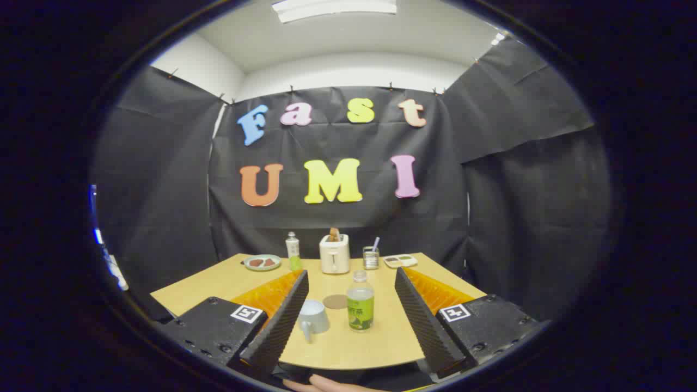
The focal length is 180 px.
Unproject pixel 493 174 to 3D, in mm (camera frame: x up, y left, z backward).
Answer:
(158, -764, -723)

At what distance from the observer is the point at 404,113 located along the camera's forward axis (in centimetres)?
104.1

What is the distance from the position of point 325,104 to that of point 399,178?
0.768 metres

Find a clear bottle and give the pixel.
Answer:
(360,301)

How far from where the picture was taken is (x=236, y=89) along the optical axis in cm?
106.5

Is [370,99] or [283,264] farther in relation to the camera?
[370,99]

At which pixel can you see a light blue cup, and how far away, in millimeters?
[312,318], 271 millimeters

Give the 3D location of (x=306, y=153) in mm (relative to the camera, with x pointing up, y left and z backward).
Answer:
(321, 282, -1002)

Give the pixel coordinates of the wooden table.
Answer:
[381,343]

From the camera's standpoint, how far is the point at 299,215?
97.1 centimetres

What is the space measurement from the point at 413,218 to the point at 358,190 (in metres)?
0.380

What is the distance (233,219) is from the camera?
0.911 metres

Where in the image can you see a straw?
(376, 243)

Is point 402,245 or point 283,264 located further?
point 402,245

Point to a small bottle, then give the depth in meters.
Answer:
(293,248), 0.699 meters

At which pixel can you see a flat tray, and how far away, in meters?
(400, 261), 0.751 meters

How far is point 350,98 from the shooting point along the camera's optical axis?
103.3 cm

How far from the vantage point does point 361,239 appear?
98.7 cm

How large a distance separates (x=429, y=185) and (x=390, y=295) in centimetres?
82.2

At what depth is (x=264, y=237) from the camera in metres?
0.938

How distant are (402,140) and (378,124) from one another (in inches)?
7.67

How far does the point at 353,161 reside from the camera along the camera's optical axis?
1.019m
